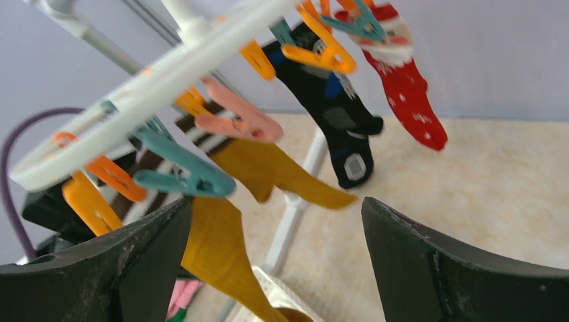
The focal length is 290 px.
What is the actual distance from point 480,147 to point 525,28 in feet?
0.651

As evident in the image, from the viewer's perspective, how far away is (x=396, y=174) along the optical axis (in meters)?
0.574

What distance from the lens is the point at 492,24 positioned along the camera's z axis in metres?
0.398

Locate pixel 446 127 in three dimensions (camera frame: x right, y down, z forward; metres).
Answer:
(0.316, -0.069, 0.563)

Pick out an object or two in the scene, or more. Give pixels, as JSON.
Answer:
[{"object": "black sock", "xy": [335, 121]}, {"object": "hanger", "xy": [154, 84]}, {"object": "red snowflake sock", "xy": [409, 100]}]

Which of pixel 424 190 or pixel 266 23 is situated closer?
pixel 266 23

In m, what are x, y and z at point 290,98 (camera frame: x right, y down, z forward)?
(0.016, -0.186, 0.837)

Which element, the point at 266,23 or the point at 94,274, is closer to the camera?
the point at 94,274

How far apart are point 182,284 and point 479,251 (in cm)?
74.9

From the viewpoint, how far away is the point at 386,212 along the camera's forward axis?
4.62 inches

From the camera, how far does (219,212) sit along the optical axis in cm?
28.6

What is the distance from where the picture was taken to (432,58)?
492 millimetres

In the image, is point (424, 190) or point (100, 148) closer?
point (100, 148)

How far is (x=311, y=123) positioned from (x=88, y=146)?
68.0cm

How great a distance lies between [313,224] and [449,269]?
0.567 metres

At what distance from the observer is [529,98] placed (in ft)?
1.521

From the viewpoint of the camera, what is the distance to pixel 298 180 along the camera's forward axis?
39.2cm

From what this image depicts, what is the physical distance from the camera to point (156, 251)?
0.103 metres
